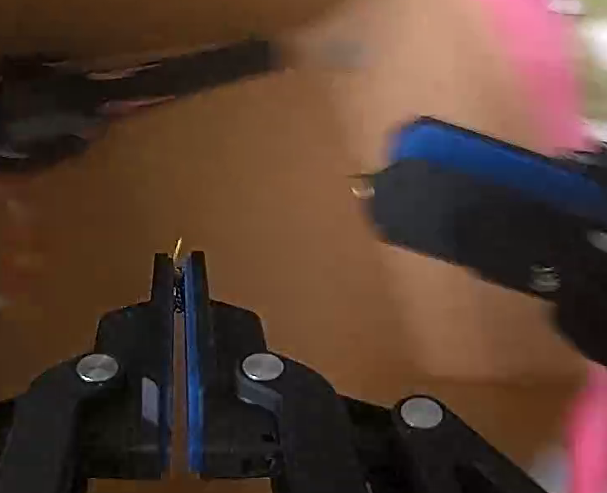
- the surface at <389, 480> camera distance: 3.4 inches
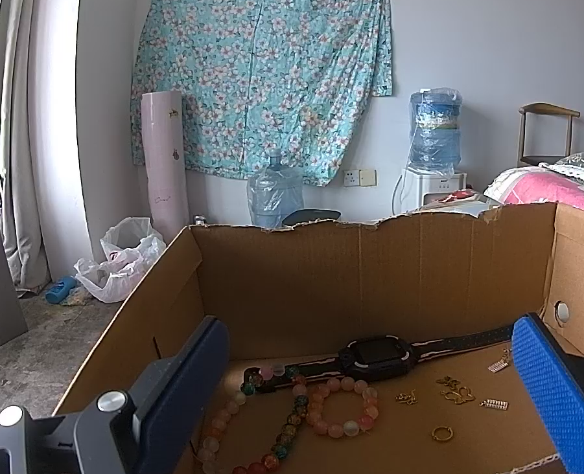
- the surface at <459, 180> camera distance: 79.8 inches
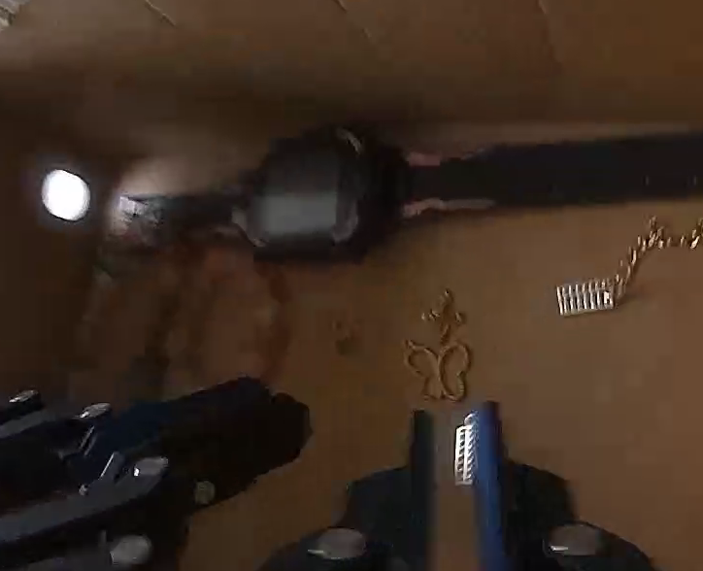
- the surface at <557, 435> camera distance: 8.4 inches
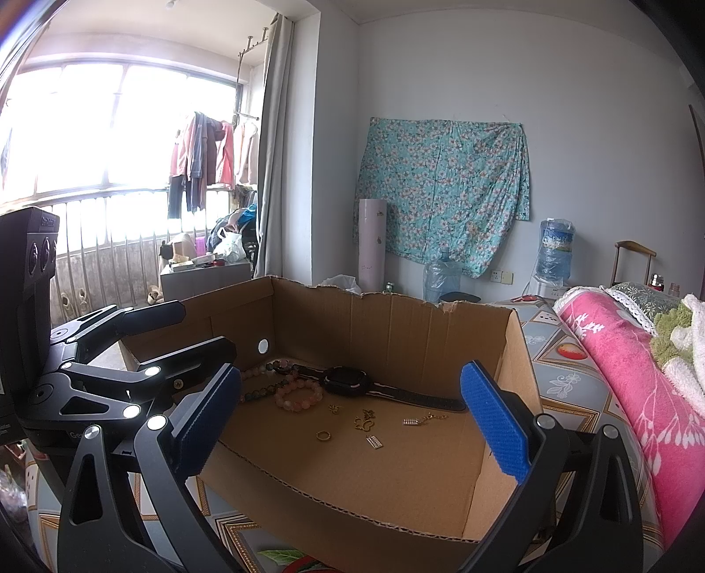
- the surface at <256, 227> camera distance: 75.6 inches
